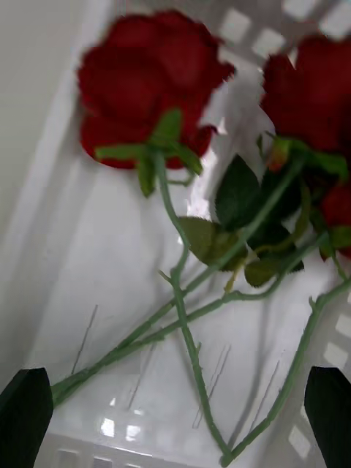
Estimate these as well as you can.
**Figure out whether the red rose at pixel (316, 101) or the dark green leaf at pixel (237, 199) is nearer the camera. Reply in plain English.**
Looks like the red rose.

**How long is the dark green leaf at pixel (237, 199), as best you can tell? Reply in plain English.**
Looks like 2 inches.

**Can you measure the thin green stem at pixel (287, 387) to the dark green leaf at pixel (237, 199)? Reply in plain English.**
Roughly 6 inches.

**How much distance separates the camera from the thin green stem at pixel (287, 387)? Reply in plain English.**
9 inches, roughly.

